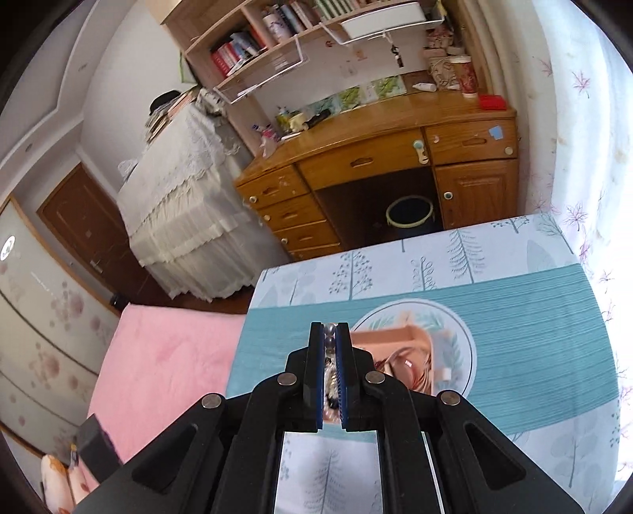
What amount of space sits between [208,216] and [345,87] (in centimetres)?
97.7

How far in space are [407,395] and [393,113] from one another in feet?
3.30

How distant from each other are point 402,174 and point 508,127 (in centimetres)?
48.6

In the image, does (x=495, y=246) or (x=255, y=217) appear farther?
(x=255, y=217)

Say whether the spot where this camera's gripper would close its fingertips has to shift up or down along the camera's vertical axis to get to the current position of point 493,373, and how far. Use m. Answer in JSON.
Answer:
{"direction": "down", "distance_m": 0.104}

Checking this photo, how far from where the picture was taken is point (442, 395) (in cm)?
6.6

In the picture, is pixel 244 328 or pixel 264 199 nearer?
pixel 244 328

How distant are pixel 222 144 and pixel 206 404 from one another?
1258 mm

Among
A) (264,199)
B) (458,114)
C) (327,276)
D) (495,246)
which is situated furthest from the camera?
(264,199)

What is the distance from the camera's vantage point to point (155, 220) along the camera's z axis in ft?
4.22

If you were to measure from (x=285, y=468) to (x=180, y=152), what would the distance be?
4.499 ft

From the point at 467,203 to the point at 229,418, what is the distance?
102.6 centimetres

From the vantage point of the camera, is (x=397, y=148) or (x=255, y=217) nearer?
(x=397, y=148)

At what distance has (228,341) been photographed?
0.69 m

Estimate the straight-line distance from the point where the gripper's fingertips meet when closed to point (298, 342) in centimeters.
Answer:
32.3

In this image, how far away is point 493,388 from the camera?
0.24m

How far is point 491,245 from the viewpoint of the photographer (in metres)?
0.37

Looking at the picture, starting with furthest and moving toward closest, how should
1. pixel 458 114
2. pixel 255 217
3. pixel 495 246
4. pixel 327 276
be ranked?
pixel 255 217 → pixel 458 114 → pixel 327 276 → pixel 495 246

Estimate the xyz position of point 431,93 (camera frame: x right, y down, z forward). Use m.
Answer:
(0.477, -0.816, 0.815)

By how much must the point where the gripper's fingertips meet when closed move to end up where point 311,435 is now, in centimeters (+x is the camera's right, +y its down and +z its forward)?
(-2.5, 21.7, 18.4)

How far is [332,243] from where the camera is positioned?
1207 millimetres

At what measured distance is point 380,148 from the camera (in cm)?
75.9

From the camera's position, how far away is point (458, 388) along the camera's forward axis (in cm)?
26.8

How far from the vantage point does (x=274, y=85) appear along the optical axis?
103.0 cm

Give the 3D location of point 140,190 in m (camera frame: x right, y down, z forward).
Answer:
(-1.295, -0.558, 1.241)

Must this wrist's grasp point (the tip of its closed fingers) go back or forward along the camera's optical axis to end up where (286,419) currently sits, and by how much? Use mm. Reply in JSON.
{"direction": "back", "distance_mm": 63}

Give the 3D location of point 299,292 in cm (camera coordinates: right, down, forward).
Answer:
(-5.9, 4.5, 51.1)
